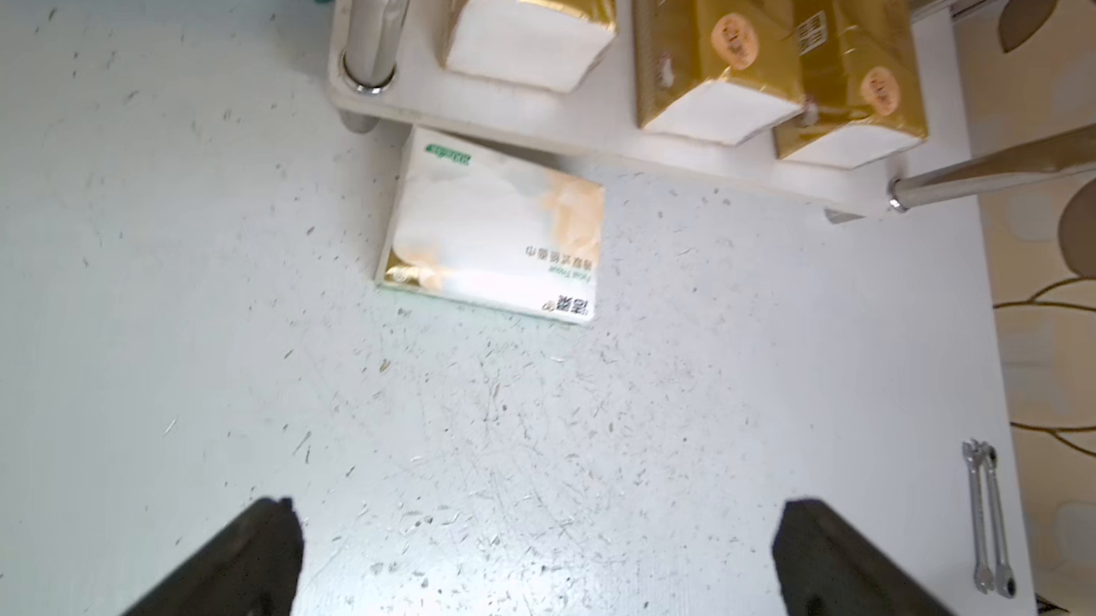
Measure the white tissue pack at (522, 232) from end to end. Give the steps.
Actual span ~ 13.0 cm
Edge pixels: (394, 204), (599, 249)
Apparent span = sqrt((599 - 394)**2 + (249 - 204)**2) = 210 px
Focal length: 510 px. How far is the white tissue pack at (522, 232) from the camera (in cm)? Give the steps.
Distance from the camera = focal length * actual span / apparent span = 510 * 13.0 / 210 = 31.6 cm
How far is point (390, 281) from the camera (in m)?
0.28
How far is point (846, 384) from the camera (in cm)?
48.1
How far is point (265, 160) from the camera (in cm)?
30.9
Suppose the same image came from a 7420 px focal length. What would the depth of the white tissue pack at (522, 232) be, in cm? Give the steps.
Distance from the camera = focal length * actual span / apparent span = 7420 * 13.0 / 210 = 459.3 cm
